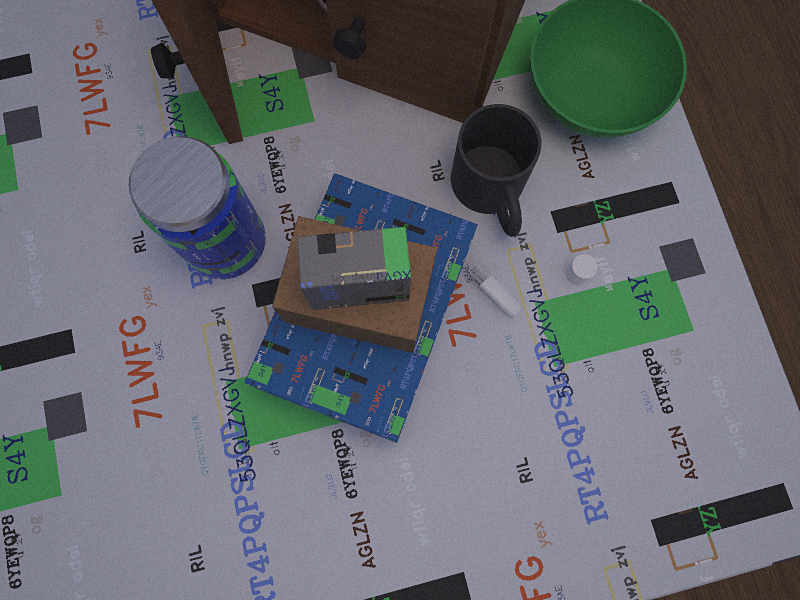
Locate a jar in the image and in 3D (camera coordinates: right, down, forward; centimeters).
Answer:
(197, 206), at (-14.3, -6.6, 47.4)

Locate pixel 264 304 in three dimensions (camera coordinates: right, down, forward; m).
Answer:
(-0.122, 0.004, 0.605)

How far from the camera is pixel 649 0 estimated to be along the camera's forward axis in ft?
5.65

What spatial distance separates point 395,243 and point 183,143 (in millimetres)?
183

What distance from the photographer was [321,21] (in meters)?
0.66

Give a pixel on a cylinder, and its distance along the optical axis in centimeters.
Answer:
(581, 269), 58.8 centimeters

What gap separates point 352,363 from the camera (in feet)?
1.75

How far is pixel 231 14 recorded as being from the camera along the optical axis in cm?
65.8

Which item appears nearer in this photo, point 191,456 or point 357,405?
point 357,405

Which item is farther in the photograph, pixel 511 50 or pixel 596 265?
pixel 511 50

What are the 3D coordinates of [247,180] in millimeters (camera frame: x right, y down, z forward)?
(-143, -112, 631)

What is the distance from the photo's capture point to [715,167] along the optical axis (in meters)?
1.62

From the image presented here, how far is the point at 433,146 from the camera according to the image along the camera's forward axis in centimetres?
64.0

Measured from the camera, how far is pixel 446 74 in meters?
0.57

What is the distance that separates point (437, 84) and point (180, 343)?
32.3 cm

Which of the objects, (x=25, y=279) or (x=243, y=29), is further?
(x=243, y=29)

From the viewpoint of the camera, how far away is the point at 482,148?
2.085 ft

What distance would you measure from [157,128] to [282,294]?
270 mm

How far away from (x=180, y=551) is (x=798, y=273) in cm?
152.0
